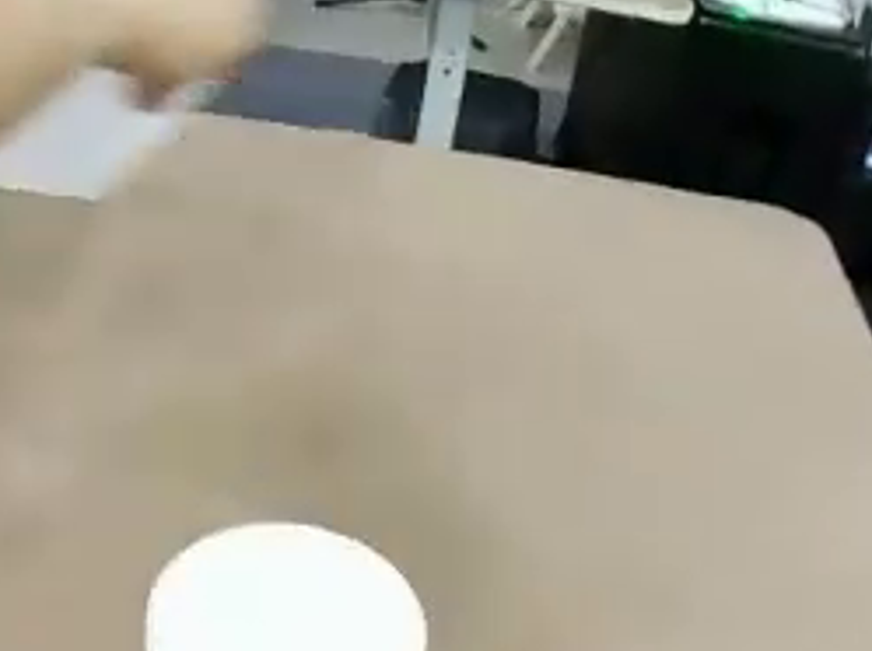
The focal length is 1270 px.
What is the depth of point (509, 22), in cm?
311.6
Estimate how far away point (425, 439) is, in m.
0.56
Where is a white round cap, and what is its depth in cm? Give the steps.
Position in the image: (281, 624)
Endpoints: (148, 647), (425, 647)
Size in pixels = 425 − 148 = 277 px
Real size ≈ 5.0 cm
Distance from the camera = focal length × real size ÷ size in pixels = 1270 × 5.0 ÷ 277 = 22.9 cm
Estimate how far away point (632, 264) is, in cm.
72.0
